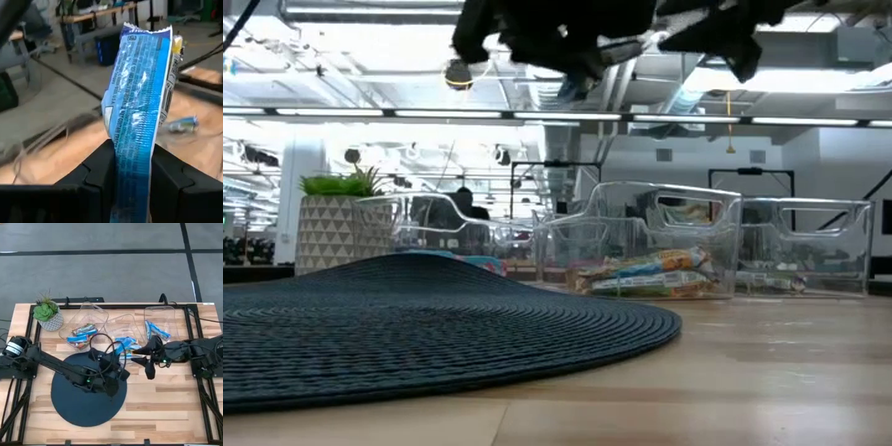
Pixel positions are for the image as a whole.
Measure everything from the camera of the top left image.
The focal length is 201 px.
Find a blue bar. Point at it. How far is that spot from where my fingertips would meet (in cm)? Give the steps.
Where the fingertips would meet: pixel (129, 148), depth ≈ 11.0 cm
Blue bar: pixel (138, 93), depth ≈ 10.0 cm
Forward = object depth − fingertip depth = 10.0 − 11.0 = -1.0 cm
Right of the fingertips ≈ 0.4 cm
Down from the fingertips ≈ -2.9 cm
Total distance = √(forward² + right² + down²) = √((-1.0)² + 0.4² + (-2.9)²) = 3.1 cm
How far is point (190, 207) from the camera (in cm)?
5.2
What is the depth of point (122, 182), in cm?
8.9
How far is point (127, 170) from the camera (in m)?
0.089
